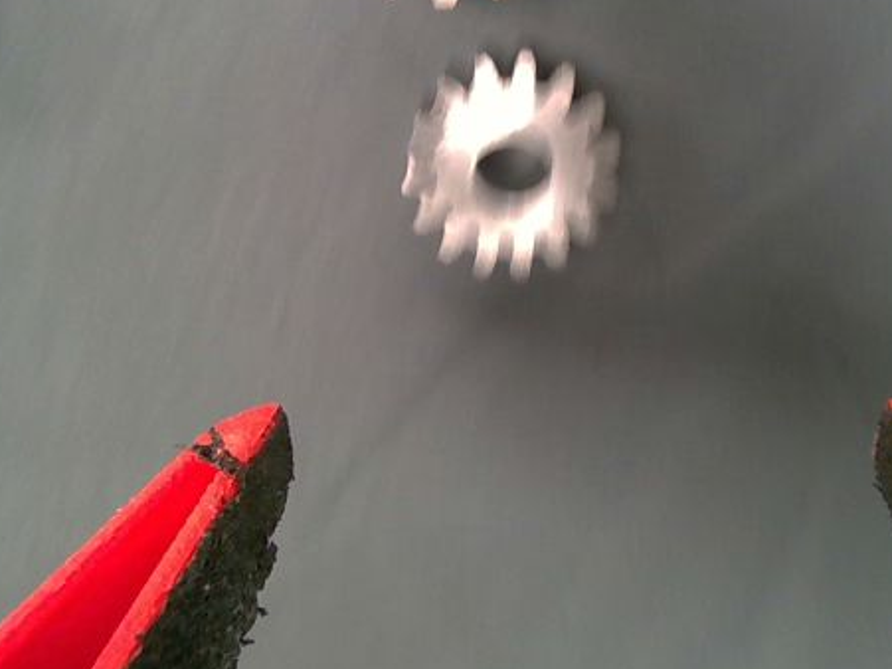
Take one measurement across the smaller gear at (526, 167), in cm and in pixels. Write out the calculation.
Real size ≈ 4.2 cm
Endpoints: (410, 145), (614, 184)
Apparent size = √((614 - 410)² + (184 - 145)²) = 208 px
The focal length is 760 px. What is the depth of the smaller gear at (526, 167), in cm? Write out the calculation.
Depth = focal length · real size / apparent size = 760 · 4.2 / 208 = 15.3 cm
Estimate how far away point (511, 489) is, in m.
0.214
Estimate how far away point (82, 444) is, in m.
0.204
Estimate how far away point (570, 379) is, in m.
0.201
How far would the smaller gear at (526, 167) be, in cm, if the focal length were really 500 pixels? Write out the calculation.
Depth = focal length · real size / apparent size = 500 · 4.2 / 208 = 10.1 cm
